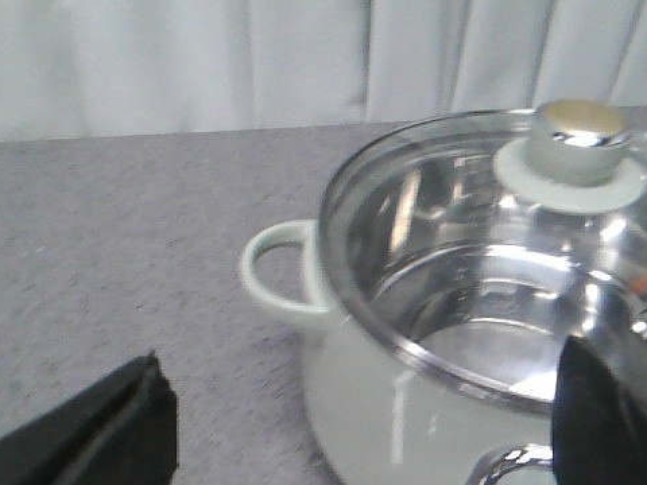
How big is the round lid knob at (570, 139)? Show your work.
Real size ≈ 4.1 cm
Edge pixels: (531, 131), (624, 152)
Apparent size = √((624 − 531)² + (152 − 131)²) = 95 px
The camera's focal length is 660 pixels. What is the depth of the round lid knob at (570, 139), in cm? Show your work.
Distance from the camera = focal length × real size / apparent size = 660 × 4.1 / 95 = 28.5 cm
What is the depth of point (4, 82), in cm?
60.3
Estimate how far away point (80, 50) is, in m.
0.60
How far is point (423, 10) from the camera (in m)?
0.64
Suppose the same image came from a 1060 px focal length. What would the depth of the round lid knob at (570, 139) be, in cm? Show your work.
Distance from the camera = focal length × real size / apparent size = 1060 × 4.1 / 95 = 45.7 cm
